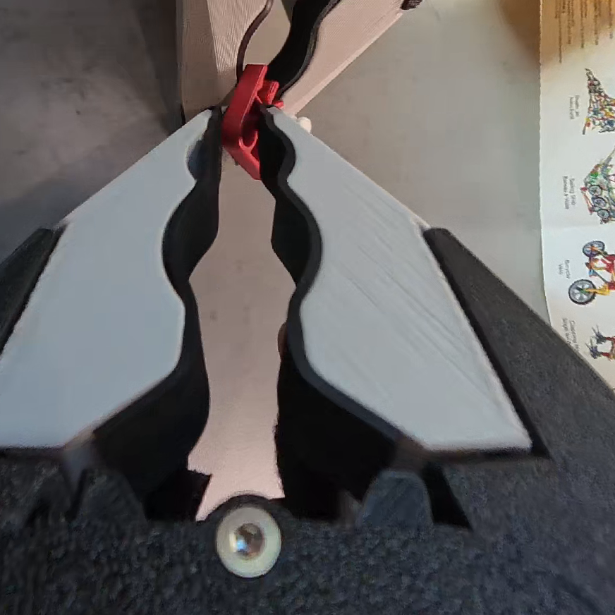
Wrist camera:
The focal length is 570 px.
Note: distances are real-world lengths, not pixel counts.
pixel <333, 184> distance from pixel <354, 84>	13.9 cm
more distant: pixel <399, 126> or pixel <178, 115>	Pixel <399, 126>
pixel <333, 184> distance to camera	10.5 cm
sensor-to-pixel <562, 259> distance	35.0 cm
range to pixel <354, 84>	22.5 cm
